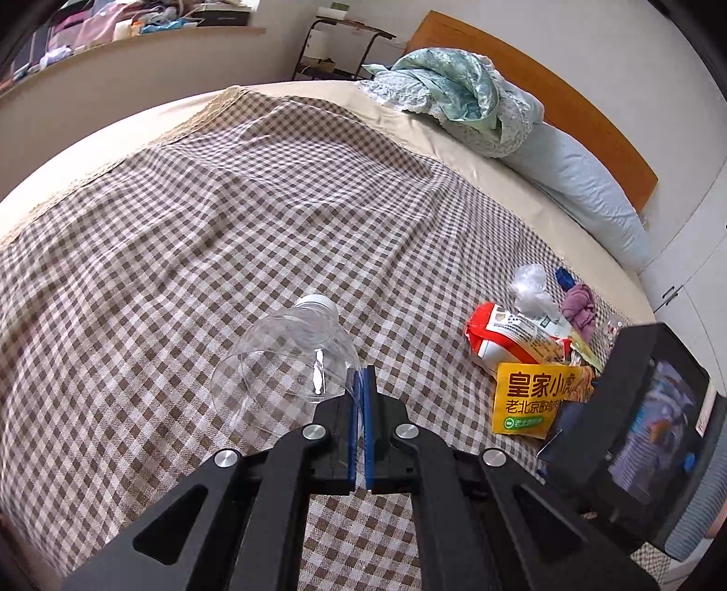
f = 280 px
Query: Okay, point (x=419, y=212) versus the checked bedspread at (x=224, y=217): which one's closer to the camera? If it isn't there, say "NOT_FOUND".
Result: the checked bedspread at (x=224, y=217)
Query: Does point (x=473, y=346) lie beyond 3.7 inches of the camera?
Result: yes
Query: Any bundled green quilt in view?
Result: yes
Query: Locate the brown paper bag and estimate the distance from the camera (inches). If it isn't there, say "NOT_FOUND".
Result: NOT_FOUND
